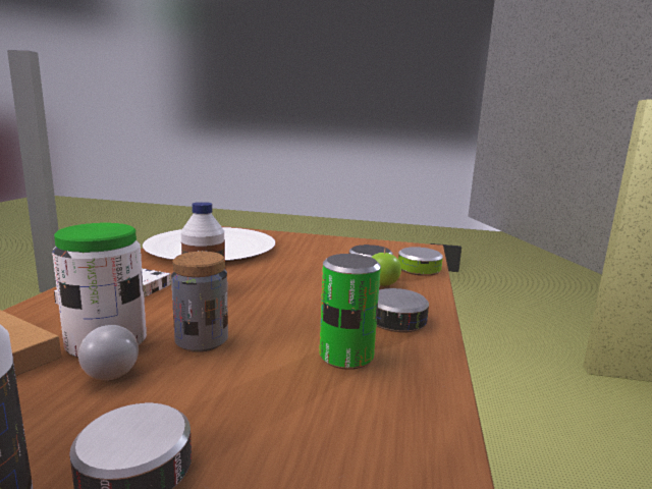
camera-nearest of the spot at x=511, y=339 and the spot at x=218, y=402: The spot at x=218, y=402.
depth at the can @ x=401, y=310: 61.1 centimetres.
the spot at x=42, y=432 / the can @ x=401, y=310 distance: 41.3 centimetres.
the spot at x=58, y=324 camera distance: 60.9 centimetres.
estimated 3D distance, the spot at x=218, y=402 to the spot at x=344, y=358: 14.4 centimetres.
